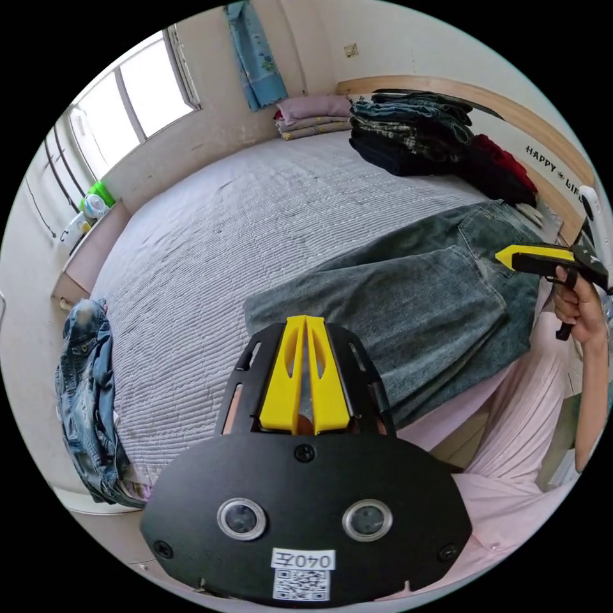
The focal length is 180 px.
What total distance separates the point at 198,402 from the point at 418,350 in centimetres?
33.4

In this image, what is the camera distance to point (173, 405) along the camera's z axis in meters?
0.234

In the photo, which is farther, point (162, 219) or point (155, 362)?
point (162, 219)

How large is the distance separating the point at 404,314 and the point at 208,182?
130.8cm

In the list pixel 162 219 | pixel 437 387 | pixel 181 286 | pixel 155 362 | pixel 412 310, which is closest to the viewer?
pixel 437 387

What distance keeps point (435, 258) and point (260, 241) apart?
0.375m

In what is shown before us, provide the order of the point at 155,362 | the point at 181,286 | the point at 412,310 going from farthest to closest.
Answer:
the point at 181,286
the point at 155,362
the point at 412,310

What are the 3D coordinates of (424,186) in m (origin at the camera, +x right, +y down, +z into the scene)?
(0.393, -0.430, 0.449)

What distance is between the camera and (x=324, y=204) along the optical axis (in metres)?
0.451

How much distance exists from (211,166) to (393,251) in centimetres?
189.7

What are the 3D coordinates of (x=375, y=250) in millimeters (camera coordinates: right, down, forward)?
(110, -103, 280)

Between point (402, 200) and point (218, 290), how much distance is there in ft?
1.747

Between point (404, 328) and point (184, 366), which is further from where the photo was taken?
point (184, 366)

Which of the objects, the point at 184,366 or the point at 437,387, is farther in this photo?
the point at 184,366

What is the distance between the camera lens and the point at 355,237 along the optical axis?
0.355m

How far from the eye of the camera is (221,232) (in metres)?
0.472

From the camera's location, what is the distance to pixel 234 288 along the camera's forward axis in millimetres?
337

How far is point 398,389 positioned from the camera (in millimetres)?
177

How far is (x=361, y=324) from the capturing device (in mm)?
225

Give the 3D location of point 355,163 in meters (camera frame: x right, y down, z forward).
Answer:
(0.201, -0.653, 0.614)

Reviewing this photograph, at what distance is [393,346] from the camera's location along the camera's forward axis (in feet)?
0.680

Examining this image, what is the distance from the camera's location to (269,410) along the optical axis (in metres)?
0.064

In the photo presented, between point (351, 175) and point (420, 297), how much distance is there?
22.30 inches
